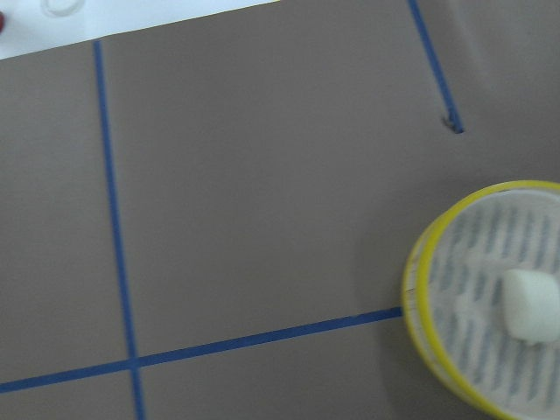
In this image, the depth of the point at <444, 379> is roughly 36cm.
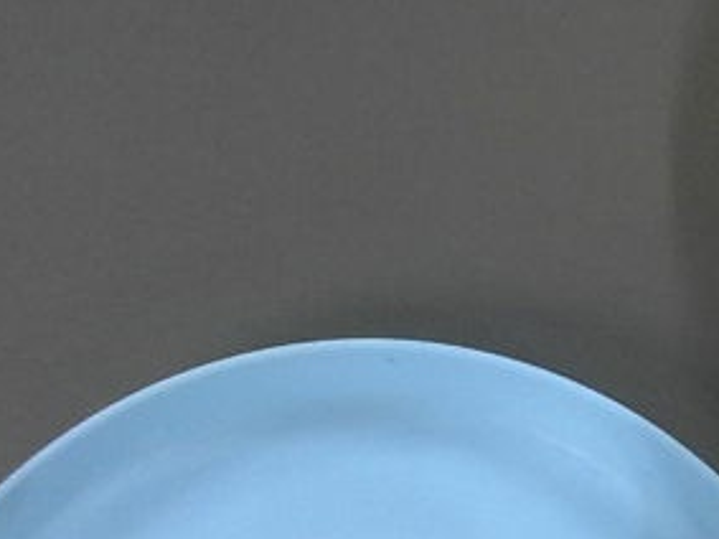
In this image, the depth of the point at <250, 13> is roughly 25cm.
